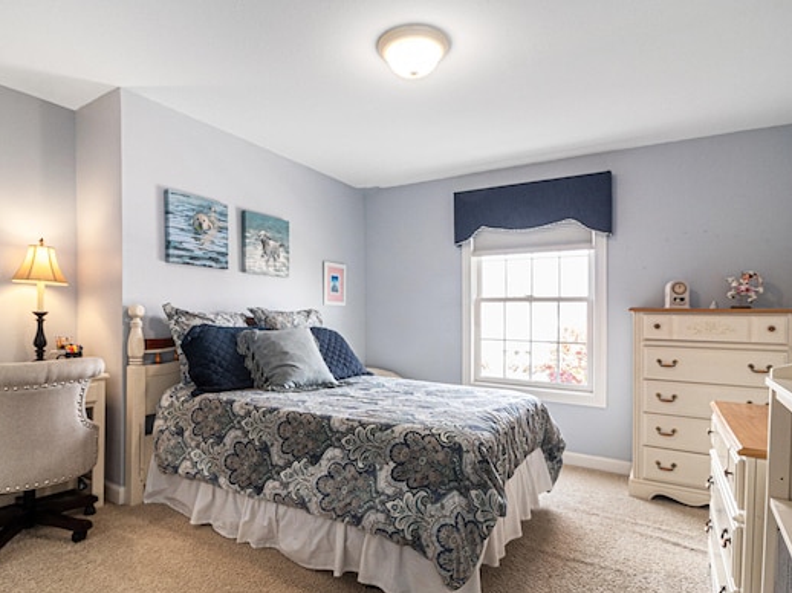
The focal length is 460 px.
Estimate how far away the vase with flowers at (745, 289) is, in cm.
300.4
